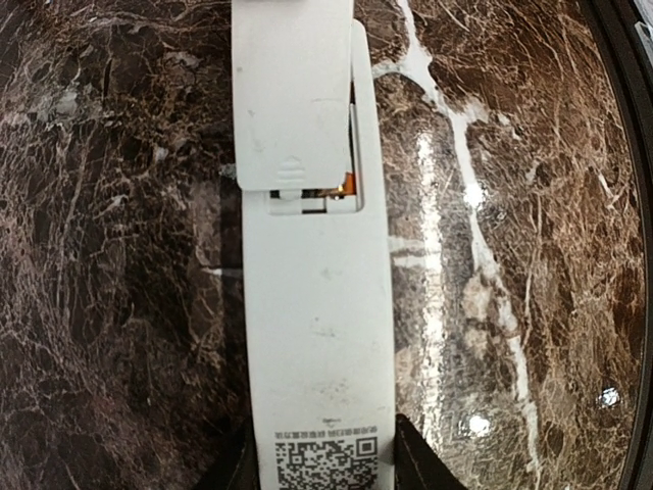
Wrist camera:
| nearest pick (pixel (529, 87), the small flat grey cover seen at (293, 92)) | small flat grey cover seen at (293, 92) |
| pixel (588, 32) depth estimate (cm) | 12.2 |
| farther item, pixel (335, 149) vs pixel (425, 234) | pixel (425, 234) |
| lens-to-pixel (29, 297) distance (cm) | 9.5 |
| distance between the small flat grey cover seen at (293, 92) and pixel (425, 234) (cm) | 6.1 |
